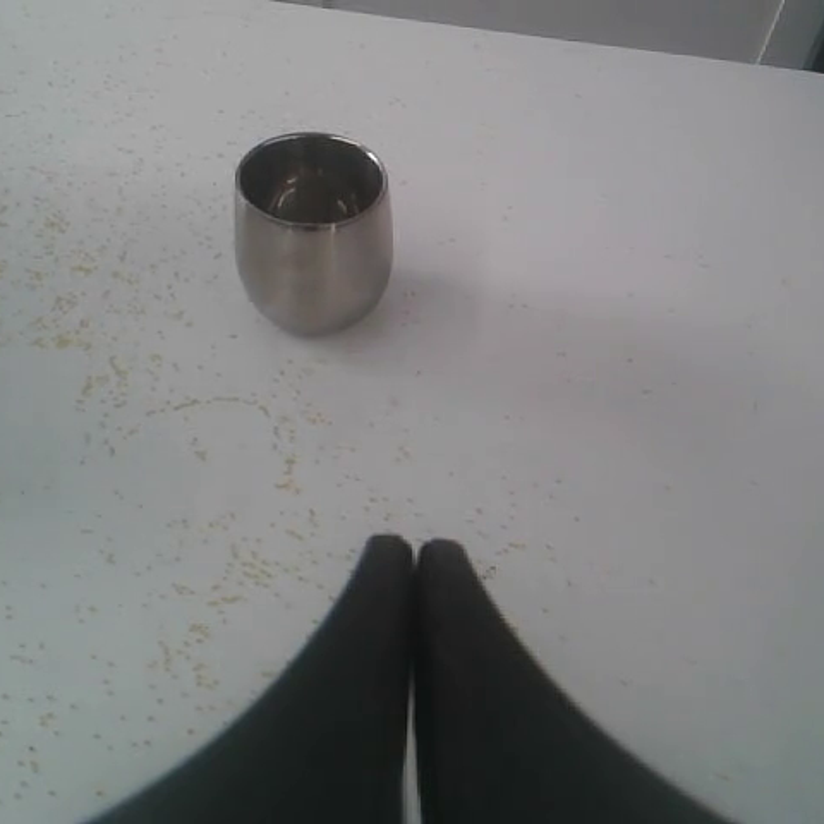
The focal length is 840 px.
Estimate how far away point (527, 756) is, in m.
0.068
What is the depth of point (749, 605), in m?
0.336
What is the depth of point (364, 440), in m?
0.376
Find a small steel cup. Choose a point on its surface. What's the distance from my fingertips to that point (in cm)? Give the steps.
Where the fingertips would meet: at (411, 600), depth ≈ 12.0 cm
Small steel cup: at (311, 198), depth ≈ 40.6 cm
Forward = object depth - fingertip depth = 40.6 - 12.0 = 28.6 cm
Right of the fingertips ≈ -4.9 cm
Down from the fingertips ≈ -11.7 cm
Straight-line distance = sqrt(forward^2 + right^2 + down^2) = sqrt(28.6^2 + (-4.9)^2 + (-11.7)^2) = 31.3 cm
